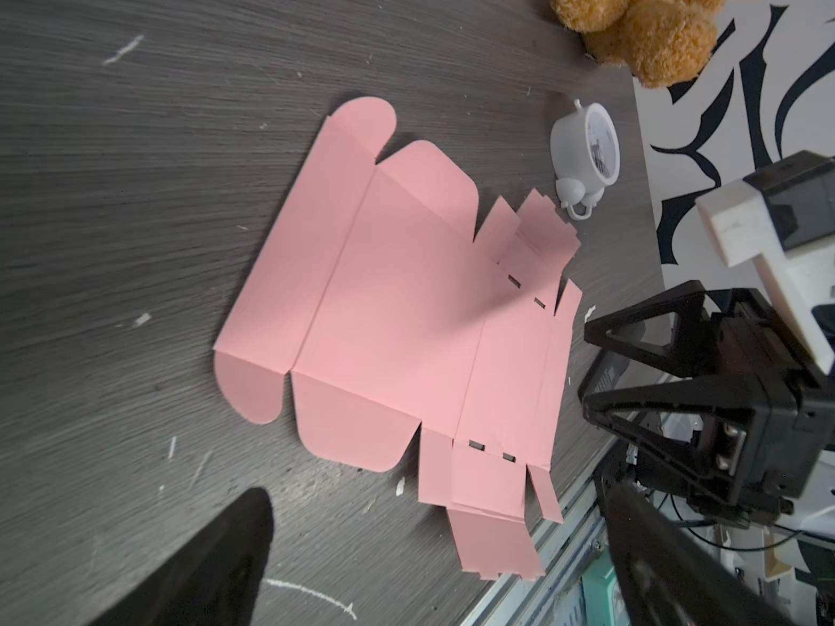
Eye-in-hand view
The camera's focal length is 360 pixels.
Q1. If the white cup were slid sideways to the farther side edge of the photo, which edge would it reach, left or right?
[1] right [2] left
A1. [2] left

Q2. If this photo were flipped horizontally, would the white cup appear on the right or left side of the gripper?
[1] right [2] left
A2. [2] left

